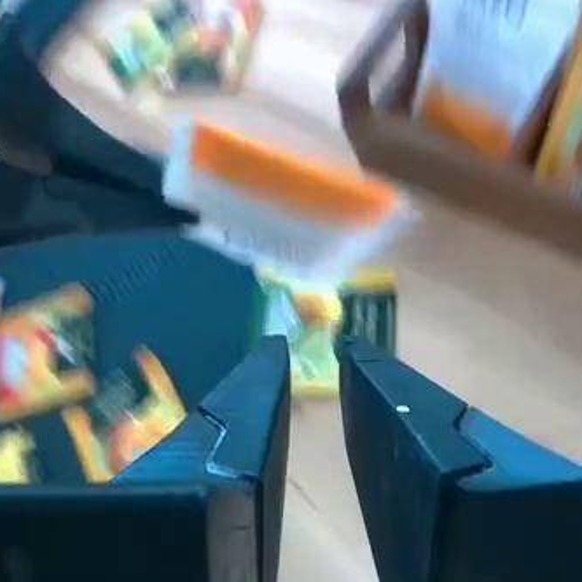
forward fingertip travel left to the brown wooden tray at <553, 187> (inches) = 5.1
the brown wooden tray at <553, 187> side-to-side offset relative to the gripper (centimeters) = 10.4 to the right
